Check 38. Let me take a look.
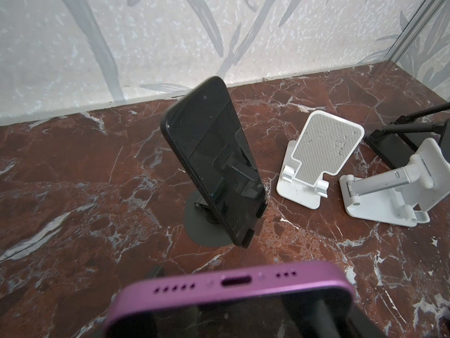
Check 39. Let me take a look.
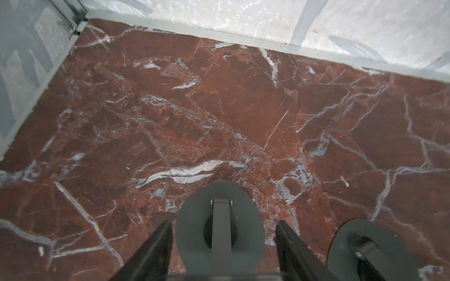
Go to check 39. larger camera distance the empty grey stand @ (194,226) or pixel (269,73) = pixel (269,73)
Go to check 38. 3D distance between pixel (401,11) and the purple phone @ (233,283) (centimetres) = 78.9
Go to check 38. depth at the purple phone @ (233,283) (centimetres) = 5.2
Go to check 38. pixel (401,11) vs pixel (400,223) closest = pixel (400,223)
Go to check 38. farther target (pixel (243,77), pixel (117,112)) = pixel (243,77)
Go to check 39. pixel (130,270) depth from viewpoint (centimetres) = 6.1
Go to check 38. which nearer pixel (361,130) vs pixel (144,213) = pixel (361,130)
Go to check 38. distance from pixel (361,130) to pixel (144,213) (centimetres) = 27.6
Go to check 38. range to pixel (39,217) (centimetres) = 23.5
